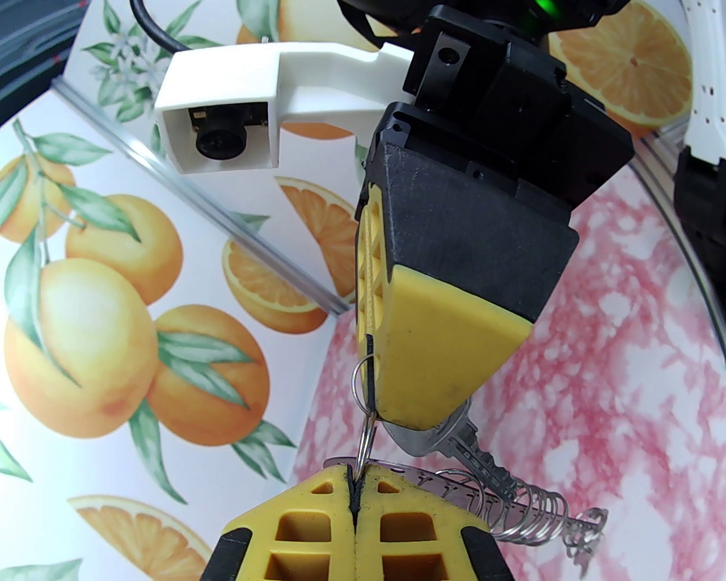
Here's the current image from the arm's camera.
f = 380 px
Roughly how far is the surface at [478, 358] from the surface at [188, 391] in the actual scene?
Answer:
approx 64.5 cm
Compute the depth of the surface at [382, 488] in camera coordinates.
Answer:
7.8 cm, roughly.
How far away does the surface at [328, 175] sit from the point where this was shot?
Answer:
68.3 cm, roughly.
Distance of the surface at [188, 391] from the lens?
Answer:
Close to 61.7 cm.
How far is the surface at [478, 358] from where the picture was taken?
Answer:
Close to 8.3 cm.
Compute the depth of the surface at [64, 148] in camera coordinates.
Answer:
That's 56.8 cm.
